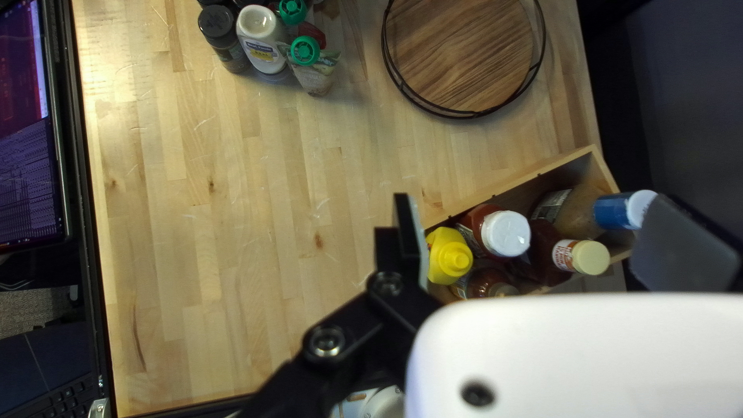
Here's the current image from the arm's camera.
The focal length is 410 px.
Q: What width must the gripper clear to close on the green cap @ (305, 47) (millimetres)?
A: 34 mm
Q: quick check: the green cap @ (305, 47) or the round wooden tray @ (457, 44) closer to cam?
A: The green cap
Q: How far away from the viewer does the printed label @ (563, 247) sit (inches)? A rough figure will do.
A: 18 in
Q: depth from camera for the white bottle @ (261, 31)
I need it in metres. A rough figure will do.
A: 0.47 m
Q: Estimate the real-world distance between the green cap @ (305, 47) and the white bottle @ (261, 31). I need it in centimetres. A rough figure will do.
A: 6 cm
